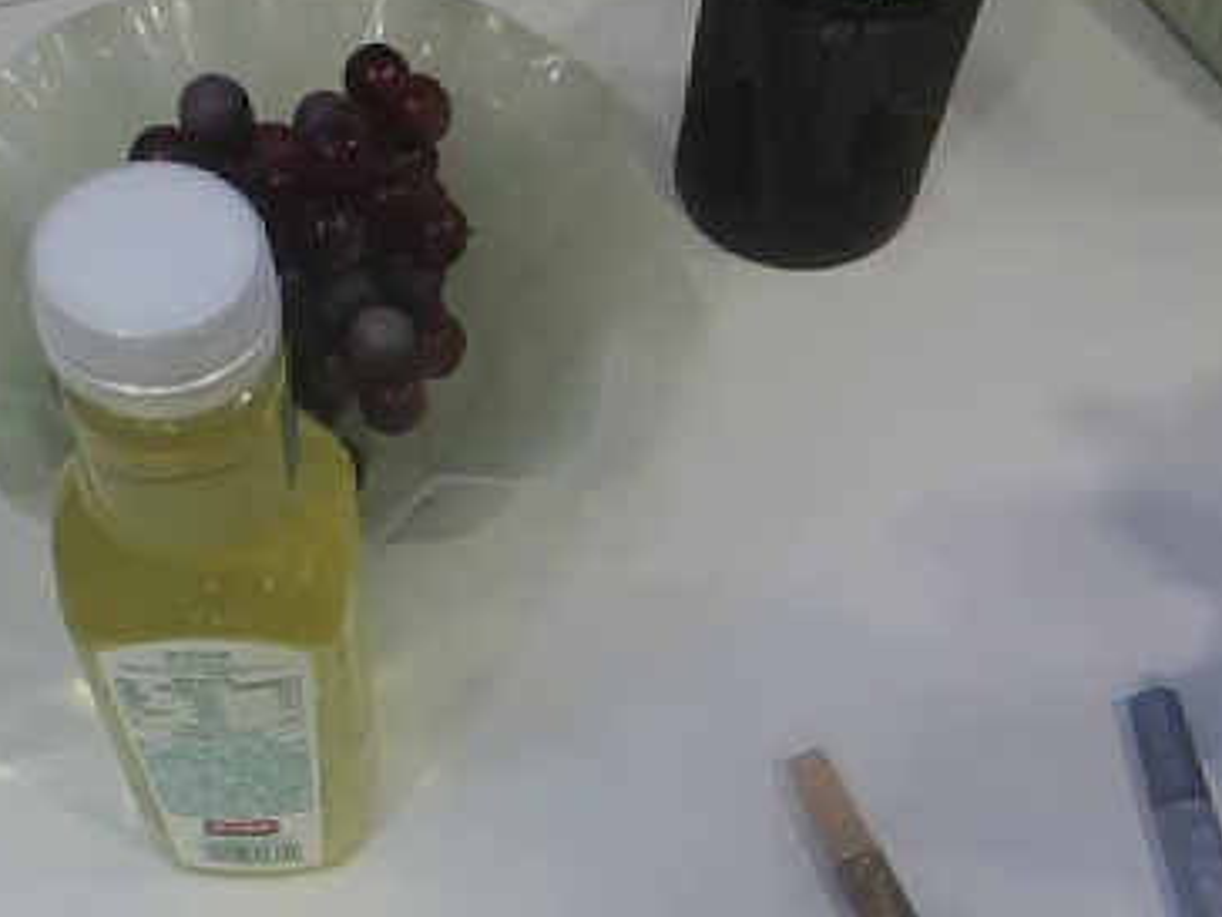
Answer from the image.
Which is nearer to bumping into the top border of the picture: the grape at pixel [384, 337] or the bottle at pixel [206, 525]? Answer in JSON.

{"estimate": "the grape"}

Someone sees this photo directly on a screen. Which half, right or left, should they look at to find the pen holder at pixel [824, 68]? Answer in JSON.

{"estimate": "right"}

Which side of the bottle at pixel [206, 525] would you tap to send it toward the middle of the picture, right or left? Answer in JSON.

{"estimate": "left"}

